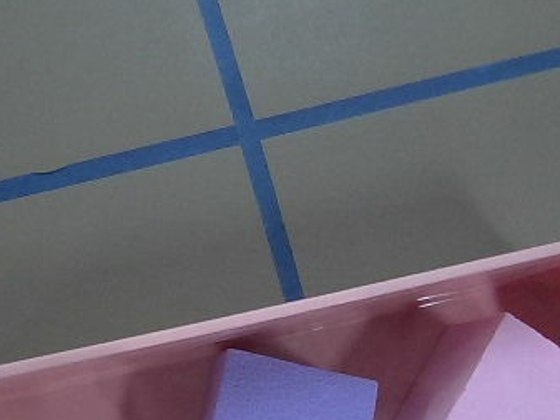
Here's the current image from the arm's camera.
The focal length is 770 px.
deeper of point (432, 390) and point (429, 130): Point (429, 130)
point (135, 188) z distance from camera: 36.6 centimetres
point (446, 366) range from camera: 34.4 centimetres
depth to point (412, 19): 40.9 centimetres
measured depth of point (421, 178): 39.3 centimetres
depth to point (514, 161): 40.3 centimetres
